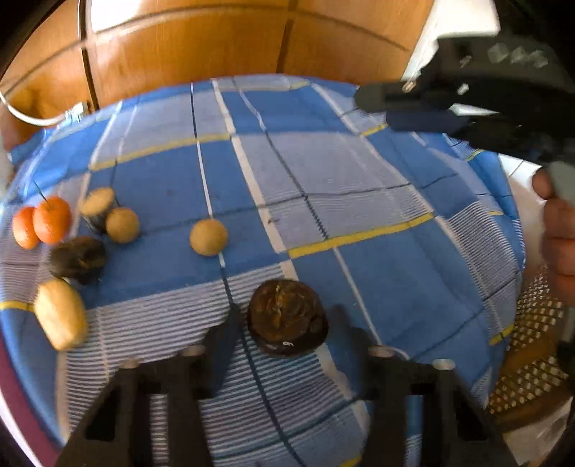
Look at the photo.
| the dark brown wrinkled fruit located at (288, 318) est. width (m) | 0.04 |
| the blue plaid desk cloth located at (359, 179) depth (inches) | 8 |
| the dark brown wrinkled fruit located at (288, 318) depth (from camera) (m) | 0.10 |
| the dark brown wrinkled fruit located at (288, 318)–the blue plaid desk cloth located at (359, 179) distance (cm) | 17 |
